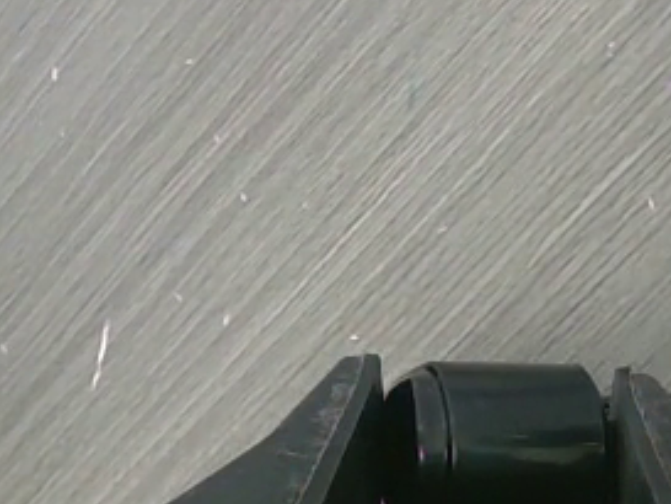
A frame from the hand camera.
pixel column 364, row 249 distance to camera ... 12.2 in
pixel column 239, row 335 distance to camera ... 13.1 in
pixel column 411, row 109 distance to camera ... 12.1 in
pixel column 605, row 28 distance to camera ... 10.7 in
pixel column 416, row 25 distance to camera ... 12.3 in
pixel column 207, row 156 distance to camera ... 14.1 in
